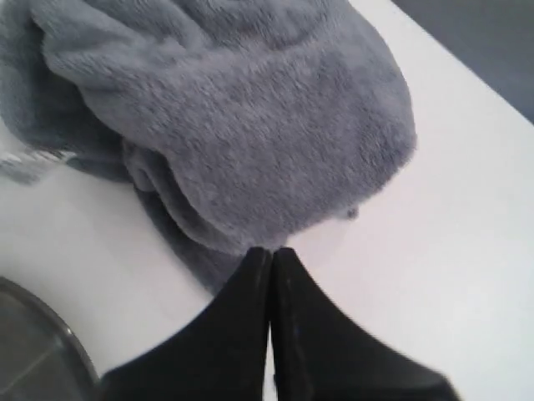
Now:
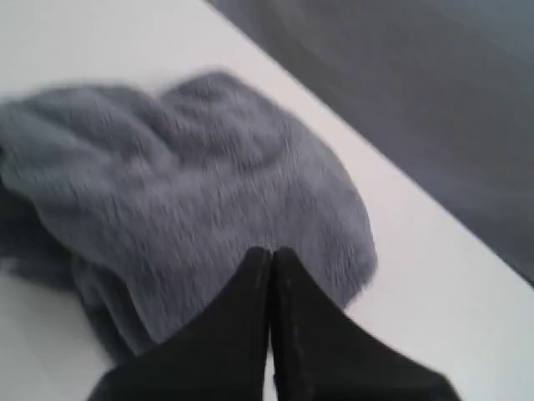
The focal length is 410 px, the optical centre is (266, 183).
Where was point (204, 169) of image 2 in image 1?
[236, 46]
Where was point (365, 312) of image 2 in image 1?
[403, 196]
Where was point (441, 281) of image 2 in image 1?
[487, 167]
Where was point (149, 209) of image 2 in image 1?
[182, 85]
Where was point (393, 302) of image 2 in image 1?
[433, 186]
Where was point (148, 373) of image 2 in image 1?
on the gripper
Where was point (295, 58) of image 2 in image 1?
out of view
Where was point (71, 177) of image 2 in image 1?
[106, 56]
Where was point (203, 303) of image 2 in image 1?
[236, 174]
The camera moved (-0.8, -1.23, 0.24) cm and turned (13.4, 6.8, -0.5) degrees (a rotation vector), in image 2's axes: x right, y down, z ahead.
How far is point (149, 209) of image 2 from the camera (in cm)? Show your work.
In image 1: (182, 85)
Lens distortion: small
With the camera's turn undone = (182, 85) rotated by (-13.4, -6.8, 0.5) degrees = (133, 180)
Parallax in y = 180 − 209 = -29 px
Pixels from centre = 180 − 183 = -3 px
Depth = (focal length × move down − pixels from centre × move ahead) / parallax = (410 × (-1.23) − (-3) × 0.24) / (-29) = (-504.3 − (-0.72)) / (-29) = -503.58 / (-29) = 17.4 cm
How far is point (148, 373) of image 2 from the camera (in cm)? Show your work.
In image 1: it moves with the camera, so can't triangulate
Depth by eye ≈ 5.6 cm
